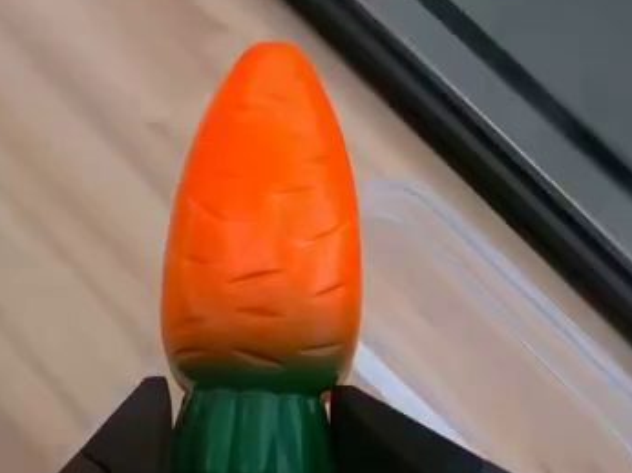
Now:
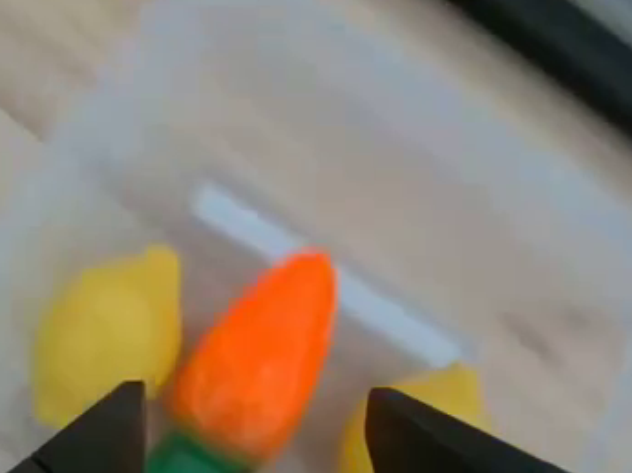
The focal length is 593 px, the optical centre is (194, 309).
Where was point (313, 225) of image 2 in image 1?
[403, 360]
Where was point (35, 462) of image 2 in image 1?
on the gripper
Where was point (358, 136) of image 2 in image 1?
[444, 303]
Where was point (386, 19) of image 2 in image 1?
[472, 227]
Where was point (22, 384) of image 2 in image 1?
hidden
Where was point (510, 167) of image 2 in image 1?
[552, 350]
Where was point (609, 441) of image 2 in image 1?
out of view
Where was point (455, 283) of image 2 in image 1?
[505, 428]
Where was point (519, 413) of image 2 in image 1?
out of view
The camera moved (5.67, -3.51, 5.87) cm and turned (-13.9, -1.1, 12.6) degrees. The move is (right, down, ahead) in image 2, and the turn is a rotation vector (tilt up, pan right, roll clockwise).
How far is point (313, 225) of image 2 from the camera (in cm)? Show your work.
Same point in image 1: (403, 360)
Lens distortion: small
Corrected for the turn = (403, 360) rotated by (13.9, 1.1, -12.6) degrees = (410, 167)
Parallax in x = 410 - 313 = 97 px
Pixels from centre = 410 - 194 = 216 px
Depth = (focal length * move right - pixels from centre * move ahead) / parallax = (593 * 5.67 - 216 * 5.87) / 97 = (3362.31 - 1267.92) / 97 = 2094.39 / 97 = 21.6 cm
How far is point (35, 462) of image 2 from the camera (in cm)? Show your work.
Same point in image 1: it moves with the camera, so can't triangulate
Depth by eye ~ 7.3 cm
